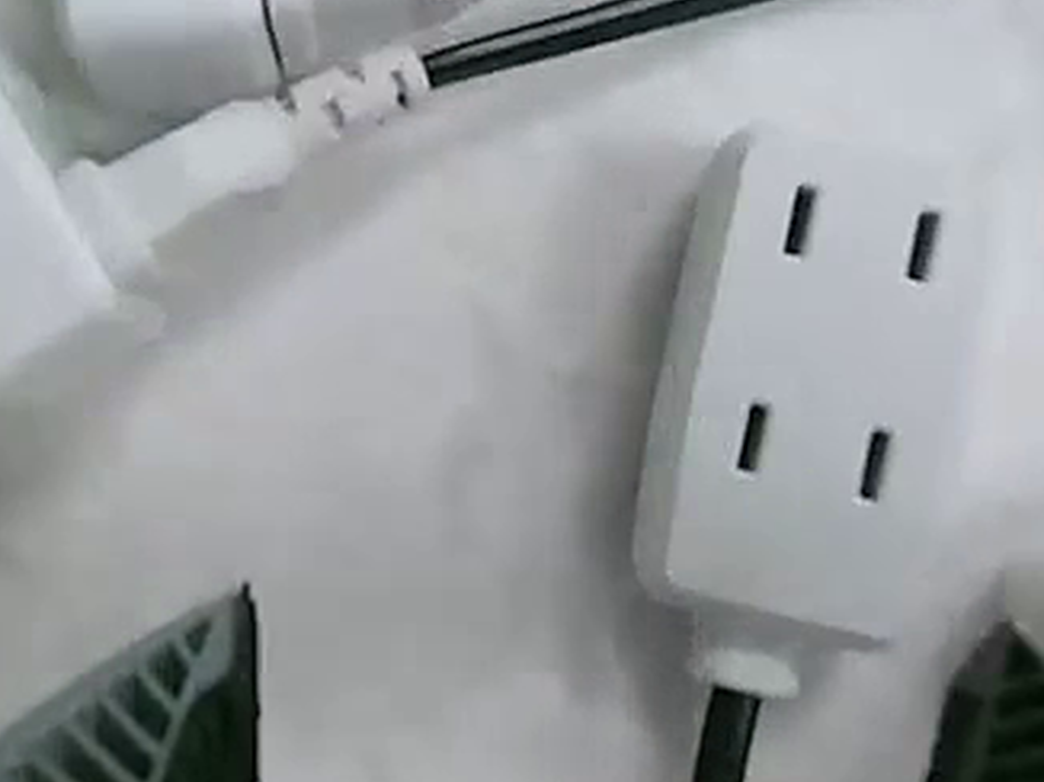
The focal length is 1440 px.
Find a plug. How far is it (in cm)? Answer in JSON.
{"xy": [821, 347], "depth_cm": 14.5}
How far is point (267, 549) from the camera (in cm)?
17.1
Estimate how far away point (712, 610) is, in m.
0.147
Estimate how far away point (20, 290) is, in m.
0.146
